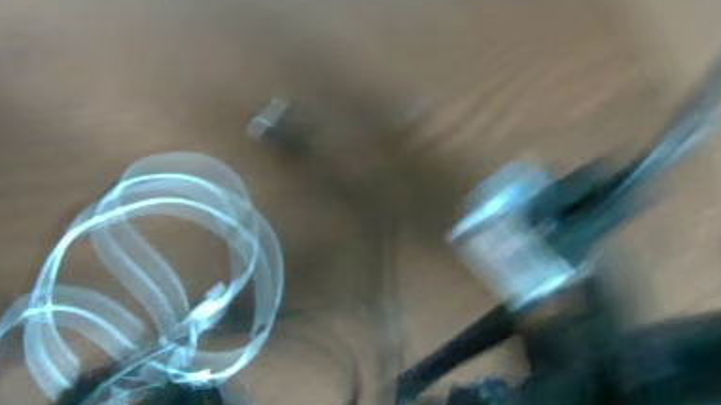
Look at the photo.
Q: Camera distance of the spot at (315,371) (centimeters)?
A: 38.7 cm
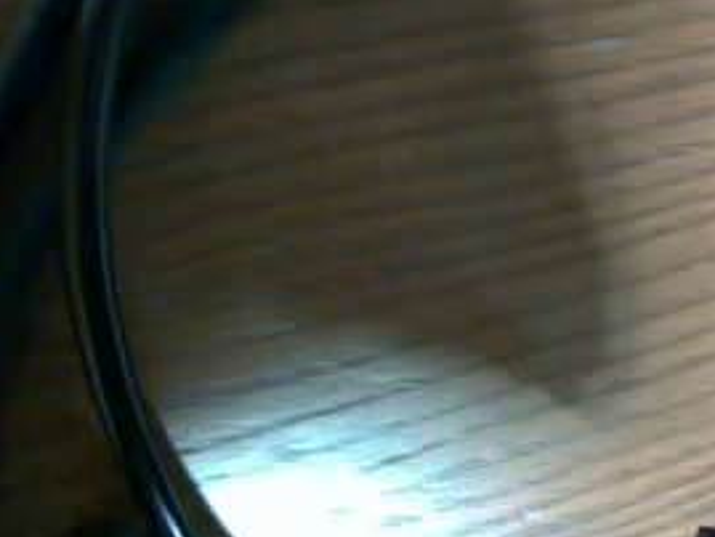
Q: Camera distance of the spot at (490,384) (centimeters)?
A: 10.6 cm
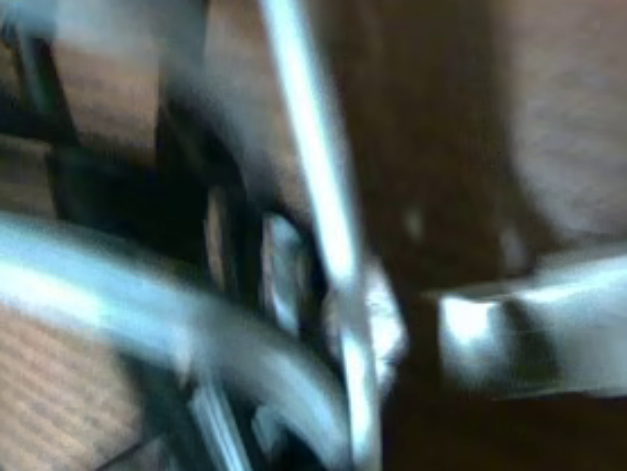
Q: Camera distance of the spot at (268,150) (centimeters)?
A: 9.3 cm
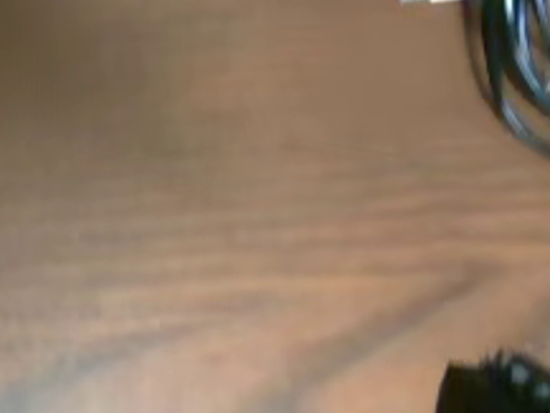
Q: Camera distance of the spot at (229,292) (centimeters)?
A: 29.6 cm
